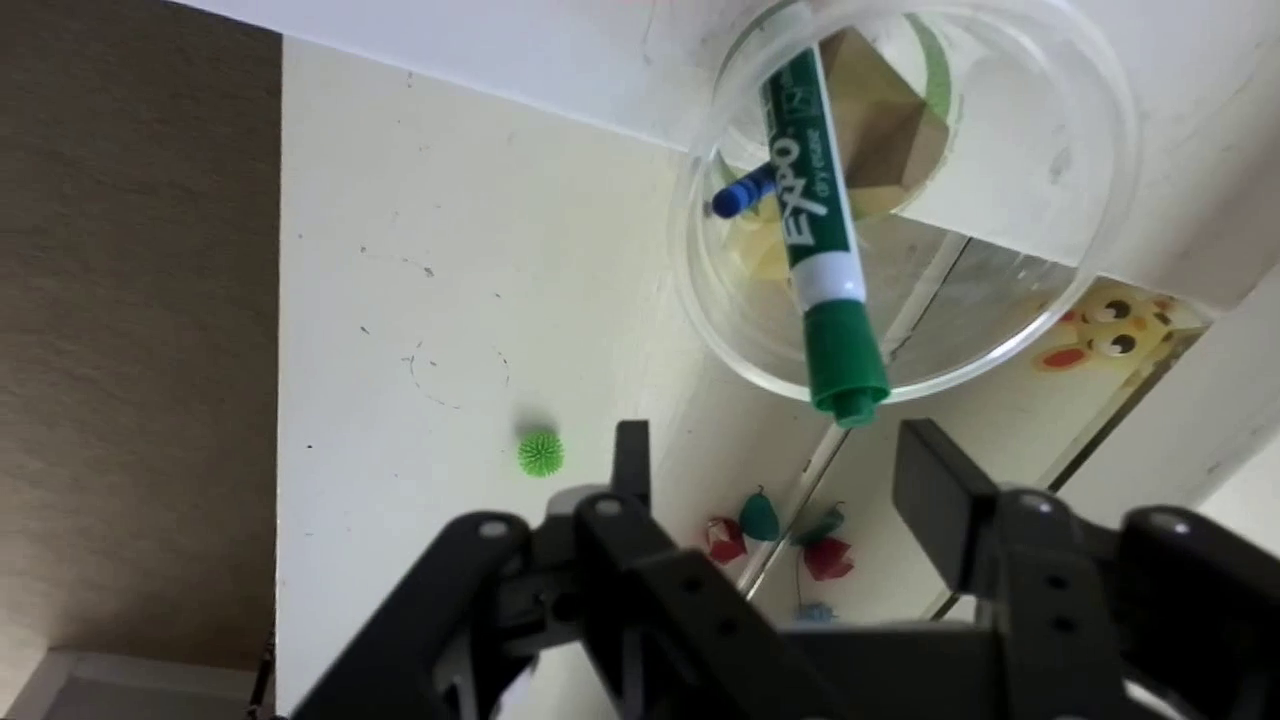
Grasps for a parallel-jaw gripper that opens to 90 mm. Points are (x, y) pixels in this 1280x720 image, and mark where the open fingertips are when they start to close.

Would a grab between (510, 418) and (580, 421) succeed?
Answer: No

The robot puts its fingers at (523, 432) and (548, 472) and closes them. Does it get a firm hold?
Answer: Yes

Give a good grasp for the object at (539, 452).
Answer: [[507, 448], [575, 454]]

